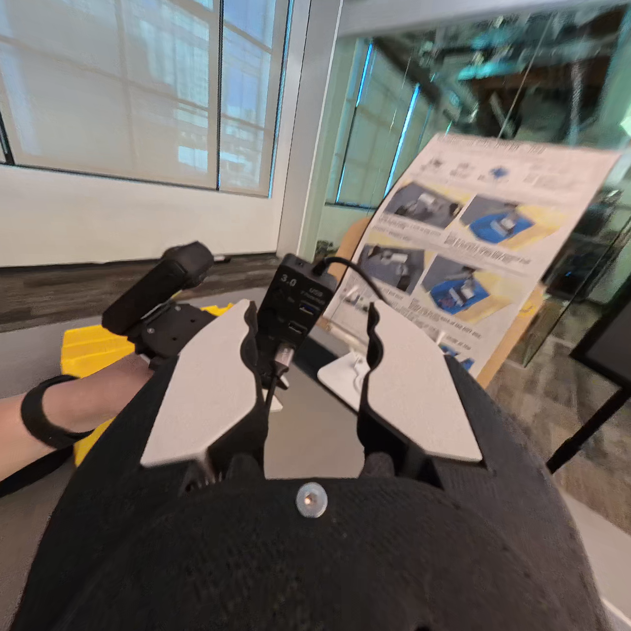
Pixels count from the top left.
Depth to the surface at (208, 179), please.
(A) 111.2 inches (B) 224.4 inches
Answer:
(A) 111.2 inches
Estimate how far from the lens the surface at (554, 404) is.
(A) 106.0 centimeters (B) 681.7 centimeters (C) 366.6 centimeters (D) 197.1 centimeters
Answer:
(D) 197.1 centimeters
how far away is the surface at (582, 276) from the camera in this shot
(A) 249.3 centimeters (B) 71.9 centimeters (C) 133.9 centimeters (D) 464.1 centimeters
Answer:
(D) 464.1 centimeters
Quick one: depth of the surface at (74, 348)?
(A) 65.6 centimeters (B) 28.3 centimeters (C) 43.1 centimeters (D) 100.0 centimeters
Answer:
(C) 43.1 centimeters
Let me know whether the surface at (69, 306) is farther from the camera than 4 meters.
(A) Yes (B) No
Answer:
(B) No
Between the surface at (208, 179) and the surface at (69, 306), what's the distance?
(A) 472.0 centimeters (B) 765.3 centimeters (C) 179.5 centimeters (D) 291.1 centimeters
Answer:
(C) 179.5 centimeters
